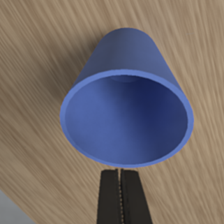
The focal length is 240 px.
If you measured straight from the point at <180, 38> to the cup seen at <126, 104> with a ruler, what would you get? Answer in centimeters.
It's about 7 cm.
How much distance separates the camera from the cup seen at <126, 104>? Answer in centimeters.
It's about 20 cm away.
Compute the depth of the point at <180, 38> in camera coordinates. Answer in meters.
The camera is 0.19 m from the point at <180, 38>.
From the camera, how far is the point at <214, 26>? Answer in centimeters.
18 cm, roughly.
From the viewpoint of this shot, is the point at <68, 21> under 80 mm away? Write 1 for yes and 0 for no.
0
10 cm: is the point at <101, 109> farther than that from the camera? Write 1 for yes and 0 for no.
1
